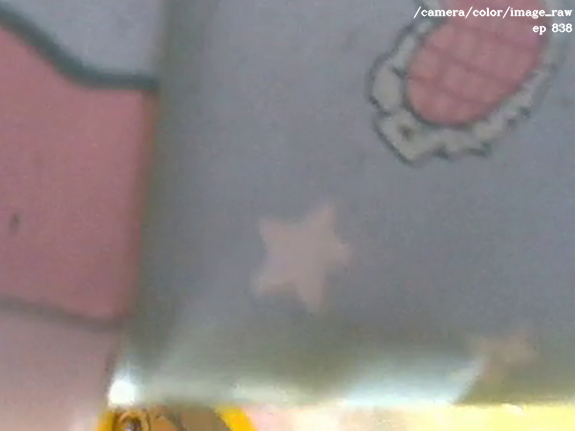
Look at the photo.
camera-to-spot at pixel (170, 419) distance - 9.9cm
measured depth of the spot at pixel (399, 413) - 16.8cm
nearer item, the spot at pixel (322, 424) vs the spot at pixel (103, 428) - the spot at pixel (103, 428)
